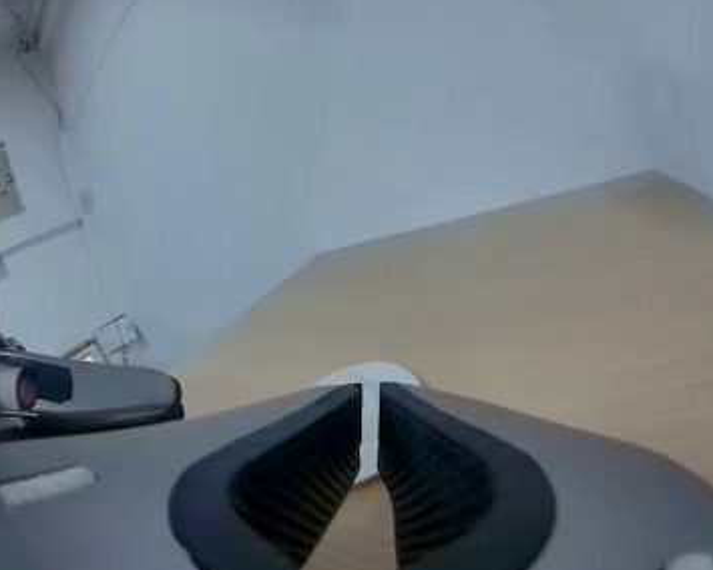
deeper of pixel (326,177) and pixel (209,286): pixel (209,286)
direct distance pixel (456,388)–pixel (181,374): 20.1 in
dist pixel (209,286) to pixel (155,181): 22.4 in
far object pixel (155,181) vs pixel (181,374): pixel (155,181)
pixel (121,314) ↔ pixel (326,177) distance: 93.8 in
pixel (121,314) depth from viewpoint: 87.7 in
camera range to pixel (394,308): 19.0 in
